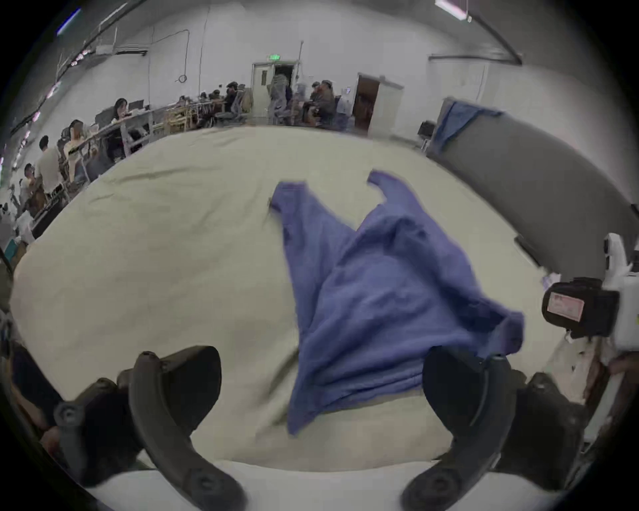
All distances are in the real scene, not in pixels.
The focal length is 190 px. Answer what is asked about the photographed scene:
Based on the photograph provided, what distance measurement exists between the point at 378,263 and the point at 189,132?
133.8cm

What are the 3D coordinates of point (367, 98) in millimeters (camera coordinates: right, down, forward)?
(1682, -5568, 5059)

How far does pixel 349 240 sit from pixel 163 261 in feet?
0.880

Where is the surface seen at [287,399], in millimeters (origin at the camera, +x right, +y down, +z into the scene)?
(-29, 129, 137)

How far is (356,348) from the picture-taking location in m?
0.172

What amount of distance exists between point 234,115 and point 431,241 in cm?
506.4

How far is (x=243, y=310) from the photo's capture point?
188 mm

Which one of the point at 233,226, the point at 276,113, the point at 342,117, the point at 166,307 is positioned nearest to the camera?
the point at 166,307

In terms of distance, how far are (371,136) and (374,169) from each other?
6138 millimetres

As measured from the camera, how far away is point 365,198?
1.370 feet

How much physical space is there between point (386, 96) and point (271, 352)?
7871mm

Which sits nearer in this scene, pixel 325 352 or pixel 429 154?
pixel 325 352

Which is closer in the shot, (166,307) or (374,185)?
(166,307)

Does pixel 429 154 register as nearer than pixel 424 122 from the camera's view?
Yes

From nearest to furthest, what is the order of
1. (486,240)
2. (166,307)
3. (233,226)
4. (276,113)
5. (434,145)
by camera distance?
(166,307)
(233,226)
(486,240)
(434,145)
(276,113)

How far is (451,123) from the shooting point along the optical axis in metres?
0.842

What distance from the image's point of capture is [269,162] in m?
0.501

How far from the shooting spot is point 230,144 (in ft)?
2.071

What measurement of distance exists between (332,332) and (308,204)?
219mm

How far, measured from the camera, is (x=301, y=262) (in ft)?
0.775

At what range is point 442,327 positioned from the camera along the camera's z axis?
19.3 centimetres

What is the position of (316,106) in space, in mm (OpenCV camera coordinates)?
(-84, -3148, 3194)

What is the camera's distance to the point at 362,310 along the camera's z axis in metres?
0.189
